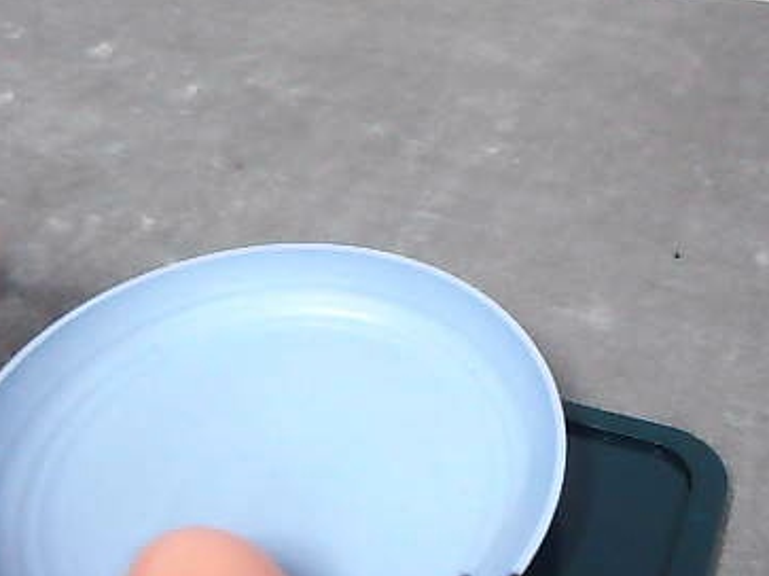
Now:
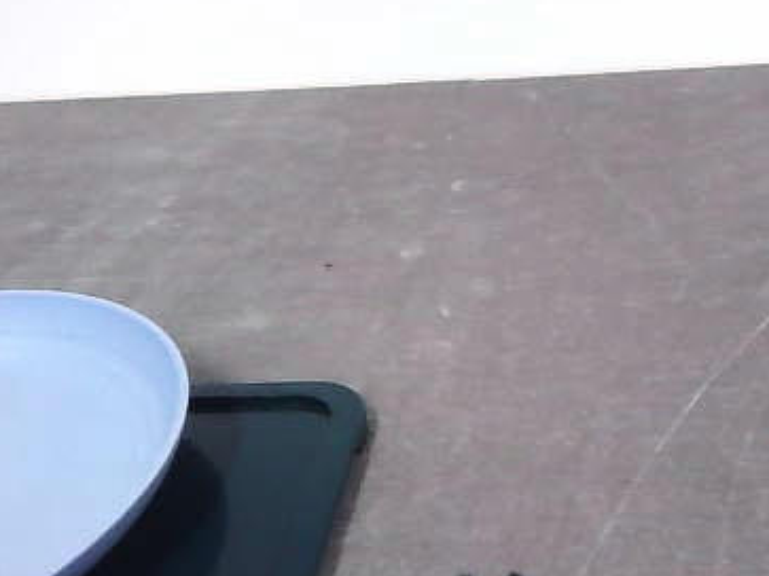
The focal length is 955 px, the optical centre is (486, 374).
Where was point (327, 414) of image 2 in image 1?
[687, 475]
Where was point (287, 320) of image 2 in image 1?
[634, 324]
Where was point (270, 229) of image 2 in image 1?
[614, 189]
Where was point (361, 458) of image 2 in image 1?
[717, 539]
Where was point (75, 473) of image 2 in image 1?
[435, 485]
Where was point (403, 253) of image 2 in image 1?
[761, 257]
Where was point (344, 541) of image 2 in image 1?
out of view
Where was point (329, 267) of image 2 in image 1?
[678, 259]
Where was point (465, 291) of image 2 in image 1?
out of view
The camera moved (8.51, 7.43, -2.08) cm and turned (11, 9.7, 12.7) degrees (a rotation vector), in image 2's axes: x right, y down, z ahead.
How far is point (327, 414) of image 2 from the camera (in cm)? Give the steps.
Match in image 1: (687, 475)
Lens distortion: small
Corrected for the turn = (687, 475) rotated by (-11, -9.7, -12.7) degrees = (565, 631)
Shift in x = 565 - 327 = 238 px
Pixels from centre = 565 - 486 = 79 px
Depth = (focal length · move right - pixels from centre · move ahead) / shift = (955 · 8.51 - 79 · (-2.08)) / 238 = (8127.05 - (-164.32)) / 238 = 8291.37 / 238 = 34.8 cm
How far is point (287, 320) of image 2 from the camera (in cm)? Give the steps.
Match in image 1: (634, 324)
Lens distortion: small
Corrected for the turn = (634, 324) rotated by (-11, -9.7, -12.7) degrees = (478, 493)
Shift in x = 478 - 287 = 191 px
Pixels from centre = 478 - 486 = -8 px
Depth = (focal length · move right - pixels from centre · move ahead) / shift = (955 · 8.51 - (-8) · (-2.08)) / 191 = (8127.05 - 16.64) / 191 = 8110.41 / 191 = 42.5 cm
